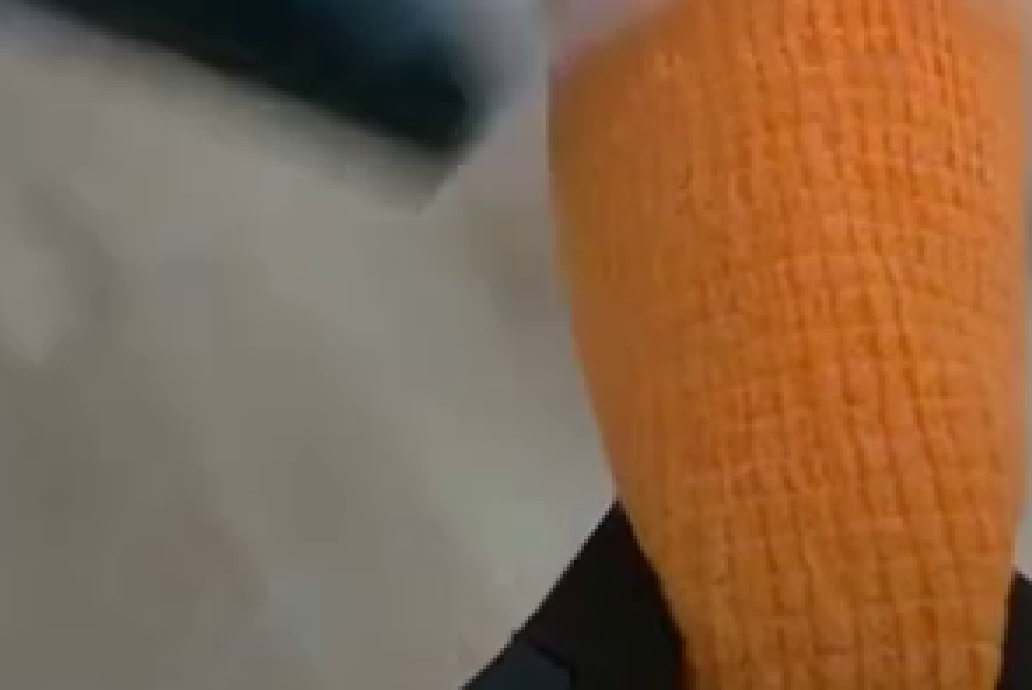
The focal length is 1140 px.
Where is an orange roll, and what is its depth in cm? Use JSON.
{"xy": [795, 117], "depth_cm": 8.3}
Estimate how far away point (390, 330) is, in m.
0.17
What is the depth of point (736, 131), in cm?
8.3
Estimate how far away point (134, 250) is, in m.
0.18
